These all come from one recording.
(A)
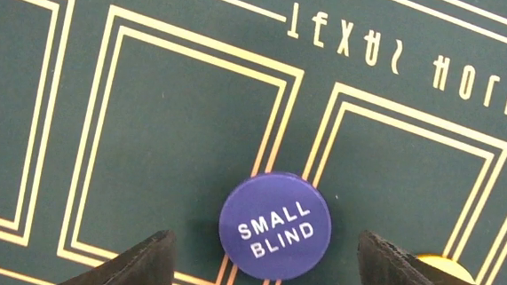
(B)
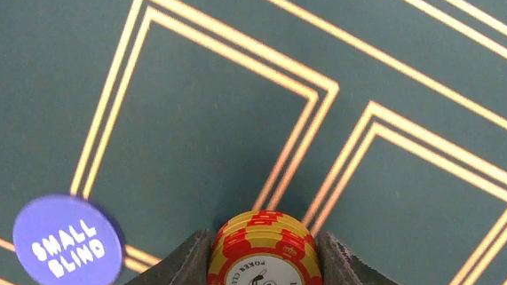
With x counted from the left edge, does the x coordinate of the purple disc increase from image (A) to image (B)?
No
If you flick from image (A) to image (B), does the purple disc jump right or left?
Left
